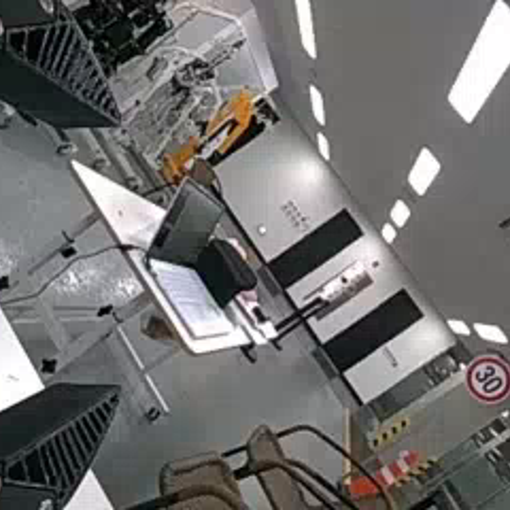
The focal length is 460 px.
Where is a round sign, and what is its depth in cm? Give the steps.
Position in the image: (489, 377)
Edge pixels: (489, 355), (489, 404)
Size in pixels = 404 - 355 = 49 px
Actual size ≈ 47.2 cm
Distance from the camera = focal length · actual size / size in pixels = 460 · 47.2 / 49 = 443.1 cm
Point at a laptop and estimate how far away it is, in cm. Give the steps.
Position in the image: (190, 222)
Edge pixels: (180, 188), (195, 338)
Size in pixels = √((195 - 180)² + (338 - 188)²) = 151 px
Actual size ≈ 38.8 cm
Distance from the camera = focal length · actual size / size in pixels = 460 · 38.8 / 151 = 118.2 cm
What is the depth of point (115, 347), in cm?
227.5
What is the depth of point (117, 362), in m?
2.190
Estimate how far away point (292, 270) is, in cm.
885.2
